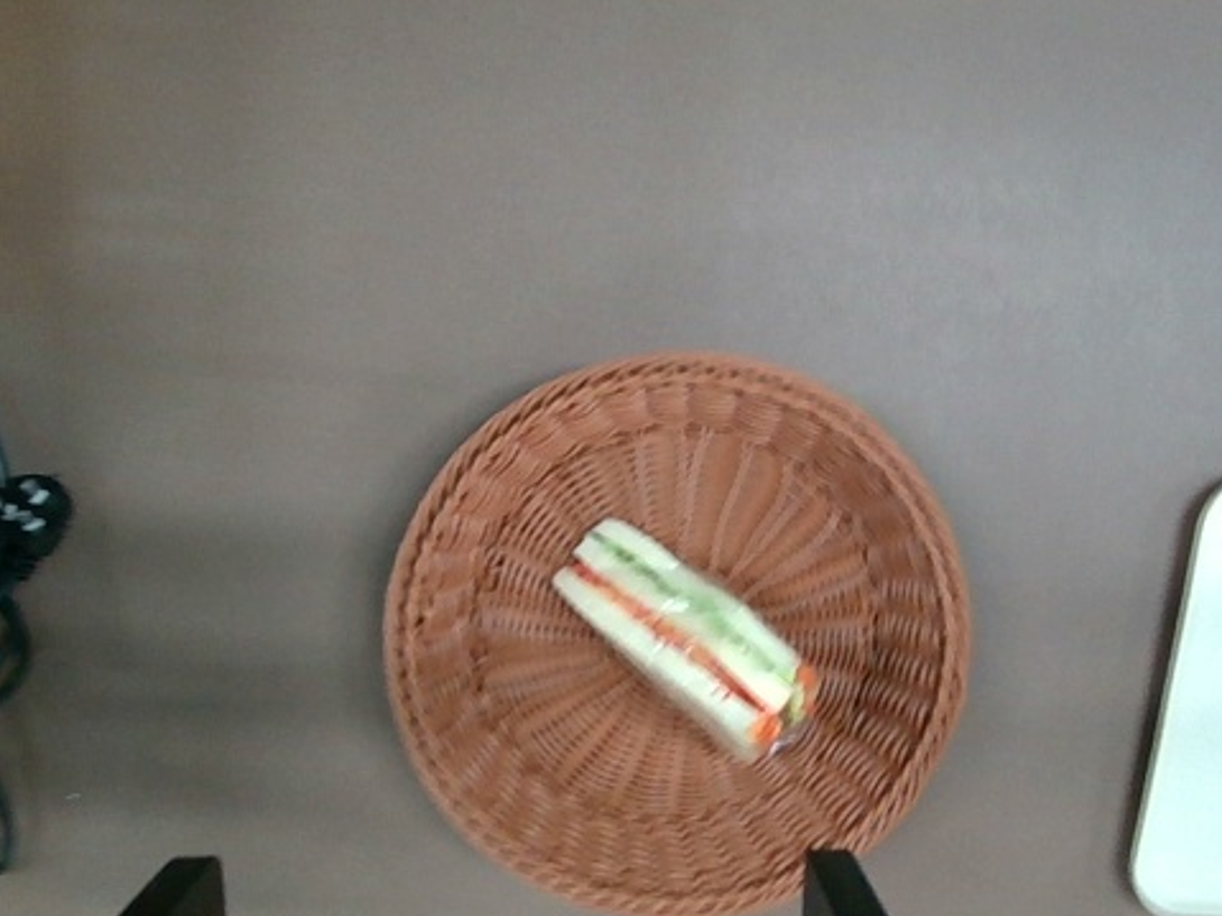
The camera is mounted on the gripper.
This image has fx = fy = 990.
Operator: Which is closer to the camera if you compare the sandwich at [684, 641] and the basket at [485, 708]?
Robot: The sandwich is in front.
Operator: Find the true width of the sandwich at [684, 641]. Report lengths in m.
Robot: The sandwich at [684, 641]: about 0.053m.
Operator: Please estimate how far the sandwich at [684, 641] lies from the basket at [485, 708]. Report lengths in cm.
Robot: Straight line: 14.1cm.
